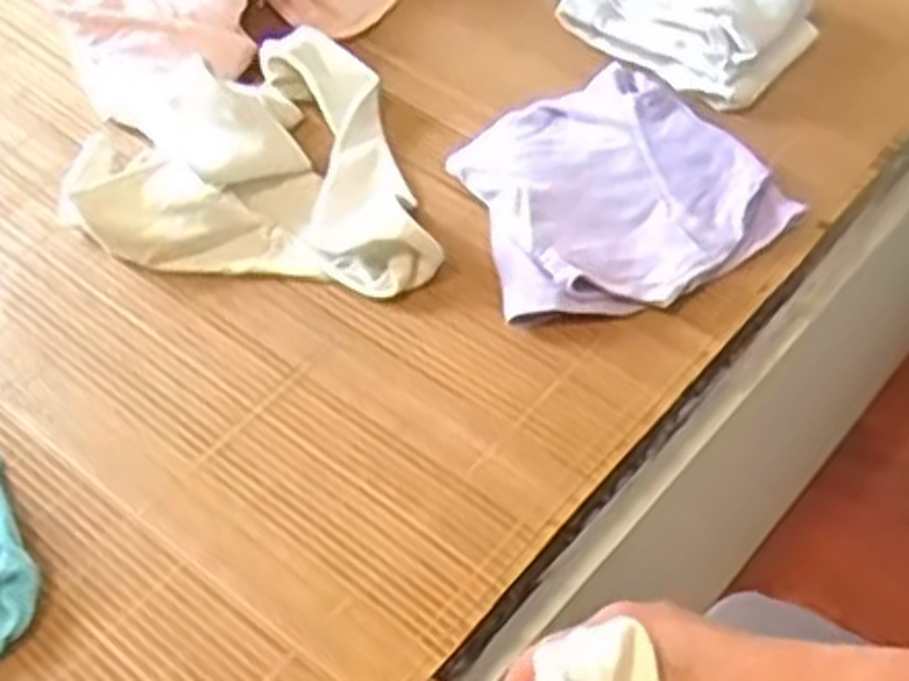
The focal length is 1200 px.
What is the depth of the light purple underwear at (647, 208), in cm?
89.6
